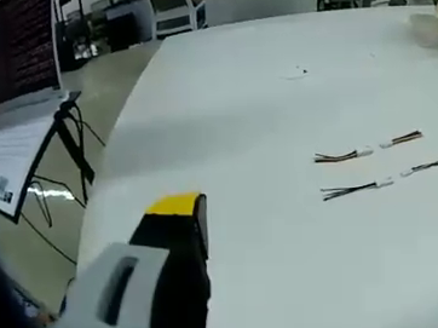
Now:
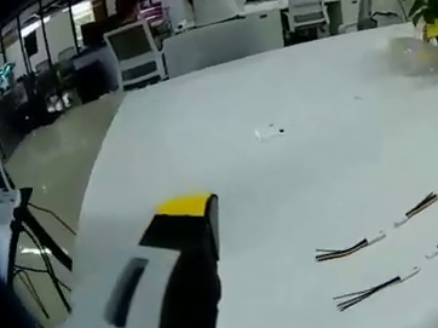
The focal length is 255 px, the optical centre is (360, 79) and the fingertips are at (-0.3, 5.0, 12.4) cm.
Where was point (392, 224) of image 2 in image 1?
[378, 145]
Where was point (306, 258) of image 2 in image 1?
[306, 159]
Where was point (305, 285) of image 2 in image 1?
[300, 177]
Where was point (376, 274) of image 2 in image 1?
[358, 179]
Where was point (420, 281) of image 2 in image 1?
[394, 190]
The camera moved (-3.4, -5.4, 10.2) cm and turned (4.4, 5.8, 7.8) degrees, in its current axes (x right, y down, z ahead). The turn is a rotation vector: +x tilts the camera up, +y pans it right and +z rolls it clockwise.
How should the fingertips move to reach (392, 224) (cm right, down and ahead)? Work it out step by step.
Same point in image 1: (378, 145)
Lens distortion: too large to triangulate
Estimated depth ≈ 29.5 cm
Right of the camera ≈ 4.2 cm
Down from the camera ≈ 19.2 cm
Offset = (right, down, depth) − fingertips = (4.2, 19.2, 29.5) − (-0.3, 5.0, 12.4) = (4.5, 14.2, 17.1) cm
If I closed now, would that point be between the fingertips? no
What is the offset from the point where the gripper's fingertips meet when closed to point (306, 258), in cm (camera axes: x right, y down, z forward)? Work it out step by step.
Same point in image 1: (306, 159)
Lens distortion: too large to triangulate
Estimated depth ≈ 24.7 cm
Right of the camera ≈ -6.5 cm
Down from the camera ≈ 21.6 cm
Offset = (right, down, depth) − fingertips = (-6.5, 21.6, 24.7) − (-0.3, 5.0, 12.4) = (-6.2, 16.6, 12.3) cm
If I closed now, would that point be between the fingertips? no
